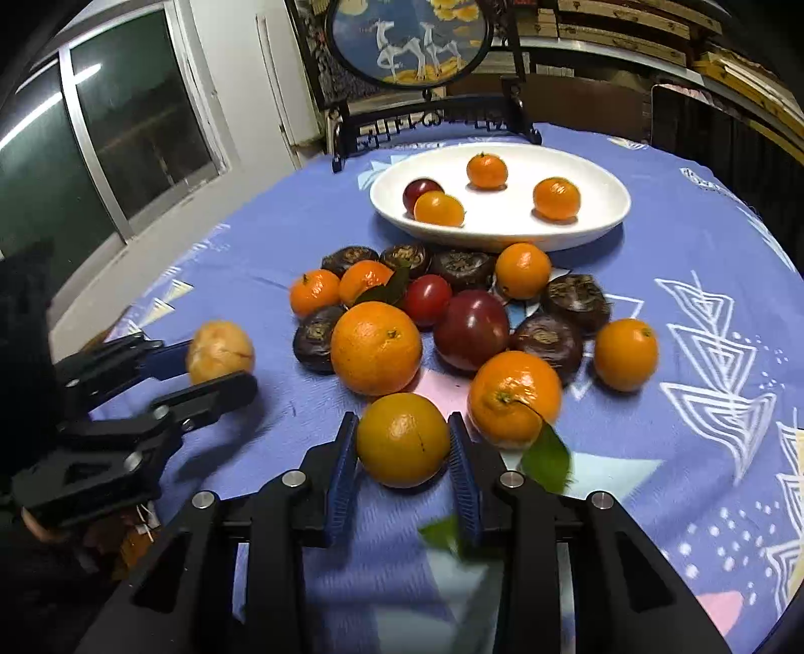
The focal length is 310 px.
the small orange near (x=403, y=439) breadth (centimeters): 4
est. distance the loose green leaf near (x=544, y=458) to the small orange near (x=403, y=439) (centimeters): 6
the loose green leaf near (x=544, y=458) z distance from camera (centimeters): 11
